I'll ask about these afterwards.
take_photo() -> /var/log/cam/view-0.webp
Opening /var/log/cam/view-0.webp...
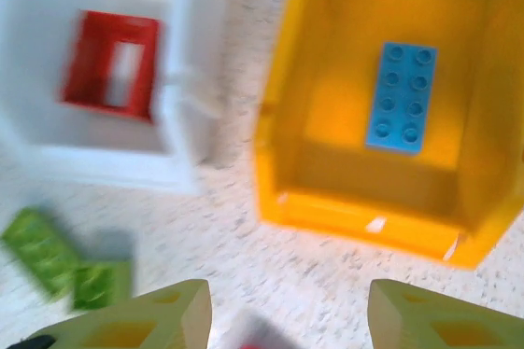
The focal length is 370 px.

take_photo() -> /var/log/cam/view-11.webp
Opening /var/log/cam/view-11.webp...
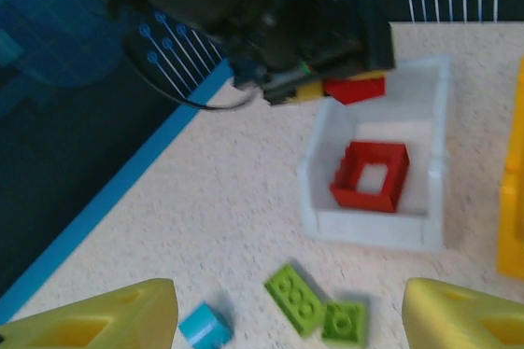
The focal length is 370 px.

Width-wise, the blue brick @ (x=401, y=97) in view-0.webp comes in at 32 mm.
